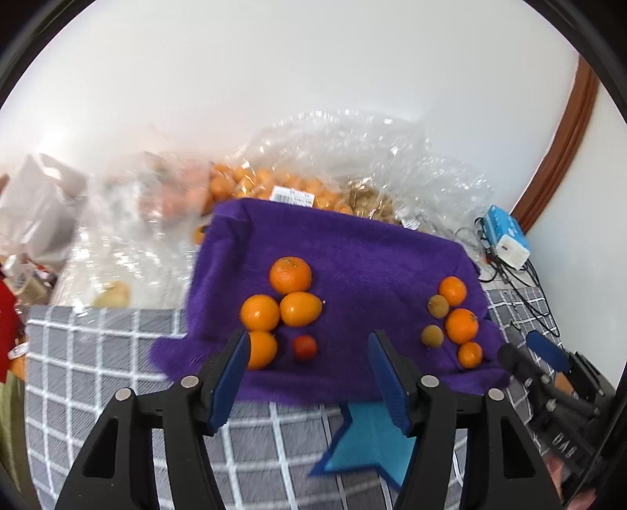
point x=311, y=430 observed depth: 0.169 m
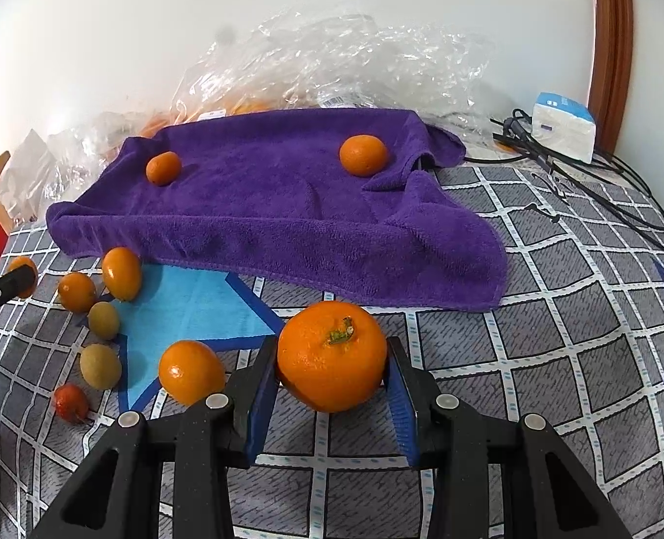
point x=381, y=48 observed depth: 0.301 m
